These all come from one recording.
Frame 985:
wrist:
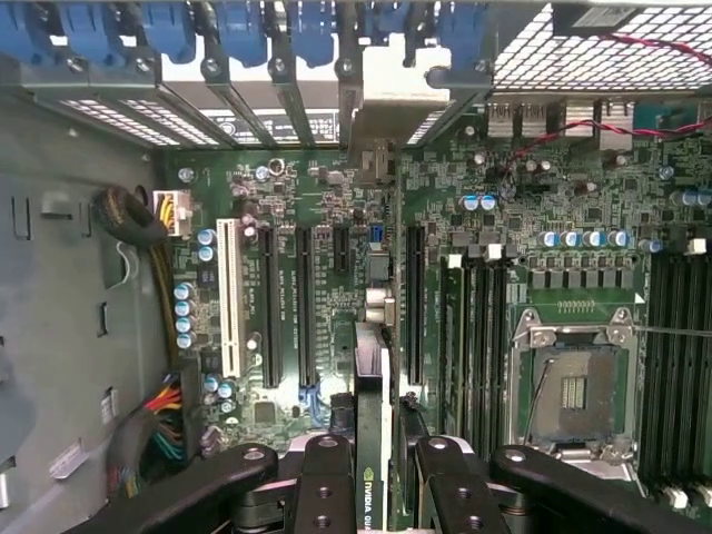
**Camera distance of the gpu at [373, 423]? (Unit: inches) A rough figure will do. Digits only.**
5

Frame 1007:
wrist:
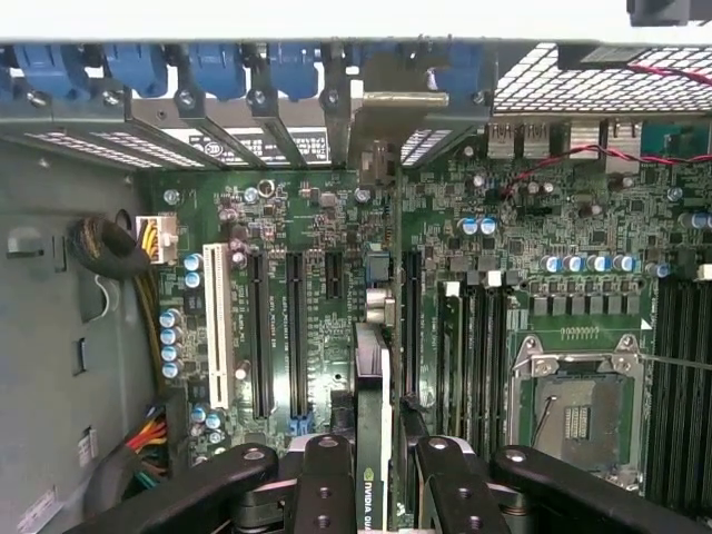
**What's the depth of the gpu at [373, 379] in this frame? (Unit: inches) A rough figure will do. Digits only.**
5

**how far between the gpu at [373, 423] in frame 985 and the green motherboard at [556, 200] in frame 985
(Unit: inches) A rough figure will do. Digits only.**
7

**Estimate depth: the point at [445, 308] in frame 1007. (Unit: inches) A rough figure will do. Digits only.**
9

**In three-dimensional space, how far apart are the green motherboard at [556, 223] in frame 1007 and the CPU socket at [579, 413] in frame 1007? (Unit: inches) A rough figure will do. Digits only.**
4

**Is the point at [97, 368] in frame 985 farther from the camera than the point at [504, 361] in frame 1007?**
No.

